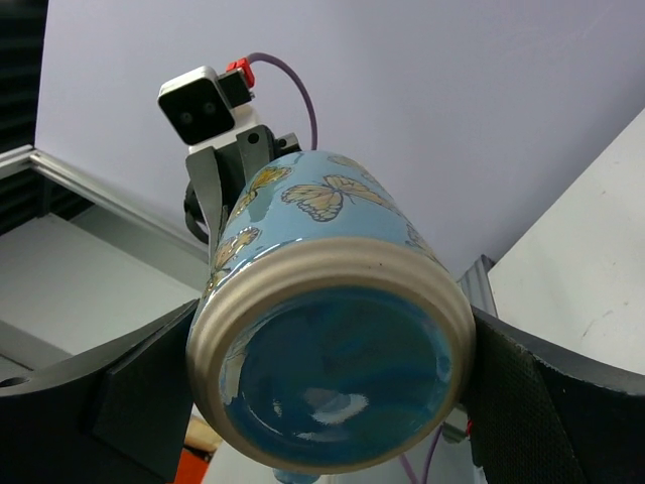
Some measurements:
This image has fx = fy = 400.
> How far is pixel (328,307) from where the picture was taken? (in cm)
10.0 cm.
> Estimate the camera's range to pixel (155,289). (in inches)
103.0 in.
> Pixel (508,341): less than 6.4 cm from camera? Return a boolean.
False
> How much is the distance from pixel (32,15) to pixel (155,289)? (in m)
1.670 m.
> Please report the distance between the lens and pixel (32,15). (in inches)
83.4 in.
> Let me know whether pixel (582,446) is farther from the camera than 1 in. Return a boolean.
True
